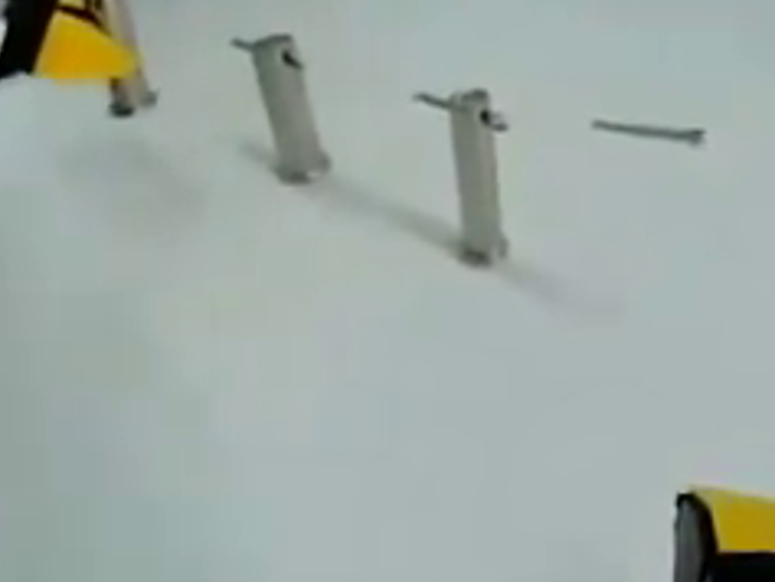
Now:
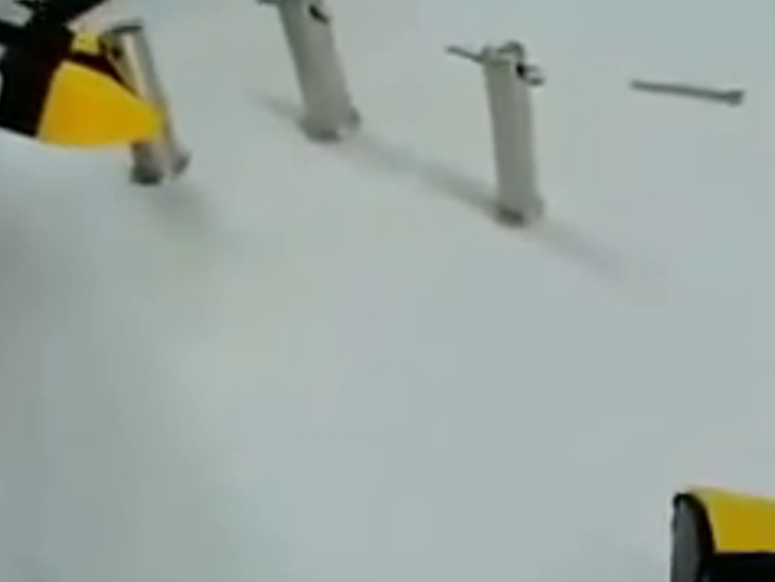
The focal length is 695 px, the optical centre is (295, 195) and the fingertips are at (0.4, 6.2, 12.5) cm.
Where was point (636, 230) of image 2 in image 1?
[597, 267]
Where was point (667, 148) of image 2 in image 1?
[632, 186]
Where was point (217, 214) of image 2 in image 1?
[194, 239]
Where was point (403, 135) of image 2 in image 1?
[371, 178]
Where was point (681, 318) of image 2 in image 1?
[642, 350]
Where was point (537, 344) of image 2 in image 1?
[503, 377]
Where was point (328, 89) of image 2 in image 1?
[299, 133]
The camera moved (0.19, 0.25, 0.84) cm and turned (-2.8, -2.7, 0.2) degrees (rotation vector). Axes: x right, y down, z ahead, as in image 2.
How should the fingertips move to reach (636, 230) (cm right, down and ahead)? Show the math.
Match in image 1: (597, 267)
Lens distortion: too large to triangulate
Depth by eye ≈ 21.1 cm
Right of the camera ≈ 11.3 cm
Down from the camera ≈ 1.2 cm
Offset = (right, down, depth) - fingertips = (11.3, 1.2, 21.1) - (0.4, 6.2, 12.5) = (10.9, -5.0, 8.6) cm
Between the fingers? no
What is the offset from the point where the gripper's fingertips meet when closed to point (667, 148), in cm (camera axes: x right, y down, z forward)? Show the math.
Match in image 1: (632, 186)
Lens distortion: too large to triangulate
Depth by eye ≈ 23.8 cm
Right of the camera ≈ 14.2 cm
Down from the camera ≈ -1.8 cm
Offset = (right, down, depth) - fingertips = (14.2, -1.8, 23.8) - (0.4, 6.2, 12.5) = (13.8, -8.0, 11.3) cm
Between the fingers? no
